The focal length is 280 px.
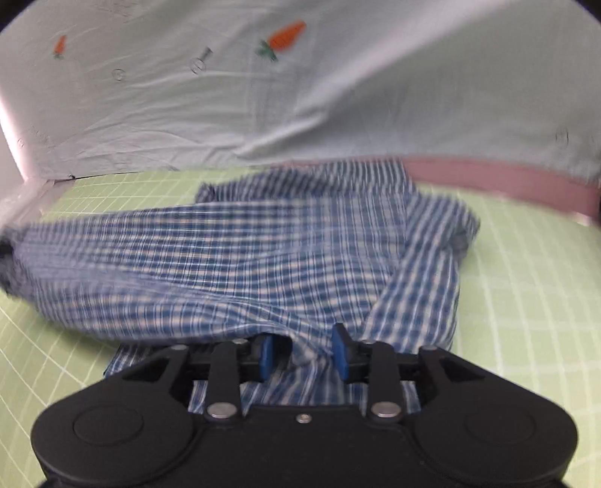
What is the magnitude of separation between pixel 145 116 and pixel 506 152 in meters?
0.614

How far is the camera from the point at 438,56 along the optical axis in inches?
9.67

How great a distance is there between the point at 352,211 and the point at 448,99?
22.3 centimetres

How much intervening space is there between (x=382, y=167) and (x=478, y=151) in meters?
0.156

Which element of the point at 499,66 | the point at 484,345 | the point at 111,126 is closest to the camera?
the point at 484,345

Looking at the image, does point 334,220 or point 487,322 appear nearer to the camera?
point 487,322

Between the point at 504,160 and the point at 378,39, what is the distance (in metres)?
0.253

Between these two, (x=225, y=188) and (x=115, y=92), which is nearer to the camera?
(x=225, y=188)

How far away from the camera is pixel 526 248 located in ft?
0.875

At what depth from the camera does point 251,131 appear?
38.3cm

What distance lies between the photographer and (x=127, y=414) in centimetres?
4.6

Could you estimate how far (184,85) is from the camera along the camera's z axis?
1.140ft

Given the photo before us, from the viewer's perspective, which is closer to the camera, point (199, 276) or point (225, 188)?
point (199, 276)

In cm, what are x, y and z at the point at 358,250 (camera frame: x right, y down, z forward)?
(4.6, -0.7, 23.9)

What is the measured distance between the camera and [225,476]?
3.6 cm

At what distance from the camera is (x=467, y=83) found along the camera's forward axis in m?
0.270

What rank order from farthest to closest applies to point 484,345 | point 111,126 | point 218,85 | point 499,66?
point 111,126
point 218,85
point 499,66
point 484,345

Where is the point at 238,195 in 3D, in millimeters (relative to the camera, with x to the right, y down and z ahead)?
(-73, -69, 294)

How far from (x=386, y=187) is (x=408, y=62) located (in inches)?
6.56

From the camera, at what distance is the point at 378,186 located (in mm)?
315

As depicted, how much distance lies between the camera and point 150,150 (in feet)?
1.446

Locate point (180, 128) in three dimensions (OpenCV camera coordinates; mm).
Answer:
(-217, -226, 409)

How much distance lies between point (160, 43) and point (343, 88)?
30.0cm
